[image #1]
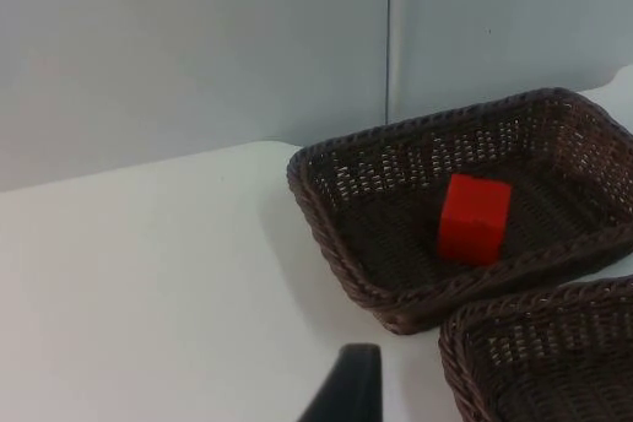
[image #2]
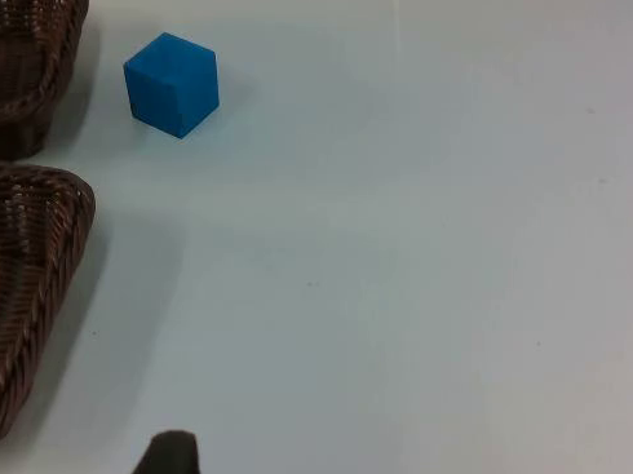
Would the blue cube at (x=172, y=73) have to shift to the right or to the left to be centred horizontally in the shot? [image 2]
right

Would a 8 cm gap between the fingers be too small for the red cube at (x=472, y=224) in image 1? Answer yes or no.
no

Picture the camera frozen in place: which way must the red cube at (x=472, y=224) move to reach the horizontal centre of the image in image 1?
left

